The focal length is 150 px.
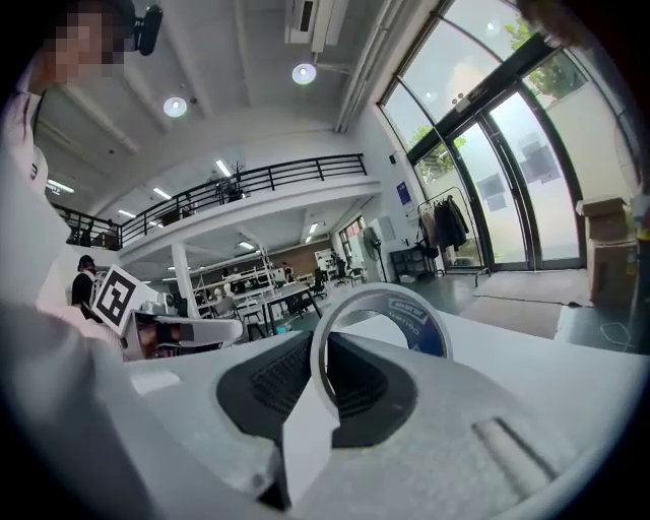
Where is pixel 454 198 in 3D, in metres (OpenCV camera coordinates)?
(2.245, -0.979, 2.033)

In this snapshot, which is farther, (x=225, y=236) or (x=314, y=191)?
(x=225, y=236)

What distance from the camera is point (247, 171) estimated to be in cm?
332.8

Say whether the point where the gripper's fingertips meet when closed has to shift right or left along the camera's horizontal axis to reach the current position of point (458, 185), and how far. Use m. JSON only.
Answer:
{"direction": "right", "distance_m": 2.367}

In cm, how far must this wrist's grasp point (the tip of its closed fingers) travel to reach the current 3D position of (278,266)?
622.7

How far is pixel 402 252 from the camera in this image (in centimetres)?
334.3

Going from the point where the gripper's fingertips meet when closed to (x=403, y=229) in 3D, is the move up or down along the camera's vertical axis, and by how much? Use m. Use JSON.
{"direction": "up", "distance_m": 0.695}

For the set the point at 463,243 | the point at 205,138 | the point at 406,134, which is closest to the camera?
the point at 463,243

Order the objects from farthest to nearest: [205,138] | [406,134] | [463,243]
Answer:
[205,138], [406,134], [463,243]

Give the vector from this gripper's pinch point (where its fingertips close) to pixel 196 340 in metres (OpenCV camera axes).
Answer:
(-0.146, 0.050, 0.037)

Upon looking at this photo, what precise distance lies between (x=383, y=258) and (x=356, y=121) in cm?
388.8

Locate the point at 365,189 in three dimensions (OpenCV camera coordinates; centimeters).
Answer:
(109.1, -167.7, 359.2)

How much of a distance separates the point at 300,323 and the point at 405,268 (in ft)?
9.07

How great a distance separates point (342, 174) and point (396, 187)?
58.08 inches

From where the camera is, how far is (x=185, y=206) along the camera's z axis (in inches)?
122.05

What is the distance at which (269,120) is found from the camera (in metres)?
3.52

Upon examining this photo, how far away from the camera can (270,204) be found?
10.396ft

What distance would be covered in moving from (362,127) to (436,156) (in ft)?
7.52

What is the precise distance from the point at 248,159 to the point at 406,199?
4.04m

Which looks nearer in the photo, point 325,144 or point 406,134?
point 406,134

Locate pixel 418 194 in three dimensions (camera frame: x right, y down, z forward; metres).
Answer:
(1.981, -1.262, 2.704)

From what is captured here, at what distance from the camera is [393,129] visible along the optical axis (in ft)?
9.06

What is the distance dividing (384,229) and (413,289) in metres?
1.72

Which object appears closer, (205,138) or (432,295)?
(432,295)

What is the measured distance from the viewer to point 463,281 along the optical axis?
200.3 cm

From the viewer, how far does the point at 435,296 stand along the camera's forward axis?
2.04 metres

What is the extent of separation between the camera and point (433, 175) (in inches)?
94.99
